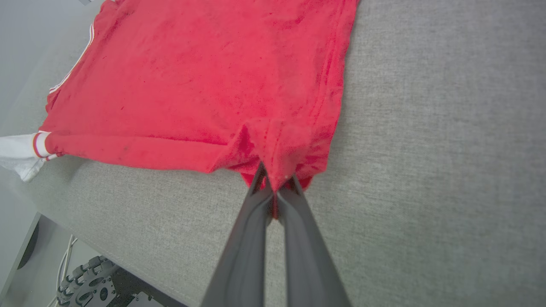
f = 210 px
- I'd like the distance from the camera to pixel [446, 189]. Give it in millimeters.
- 117 mm
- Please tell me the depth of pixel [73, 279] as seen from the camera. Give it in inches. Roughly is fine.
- 16 in
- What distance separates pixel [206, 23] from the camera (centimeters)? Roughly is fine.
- 23 cm
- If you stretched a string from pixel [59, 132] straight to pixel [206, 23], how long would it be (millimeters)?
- 247 mm
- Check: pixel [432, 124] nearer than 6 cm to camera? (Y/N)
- N
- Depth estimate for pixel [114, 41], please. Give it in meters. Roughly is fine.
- 0.30 m
